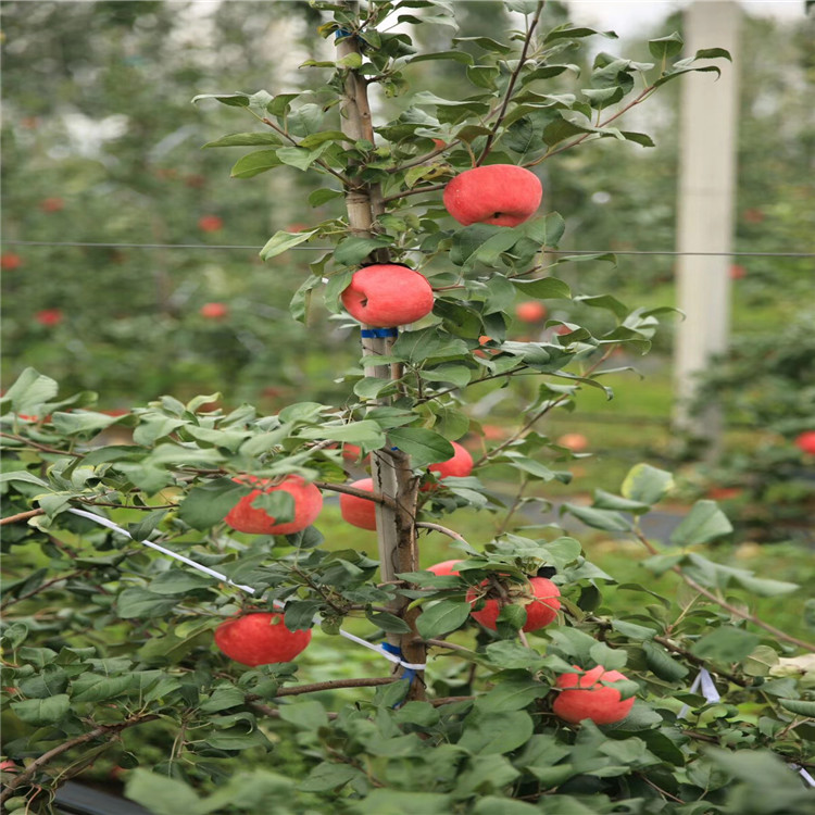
Guess how far the ripe red apple near column 260, row 639 is from the lens. Roughly is fine.

1.2 metres

How far is the thin twig near column 327, row 687 away from the wooden stake near column 386, row 459? Roughly is fine.

0.2 metres

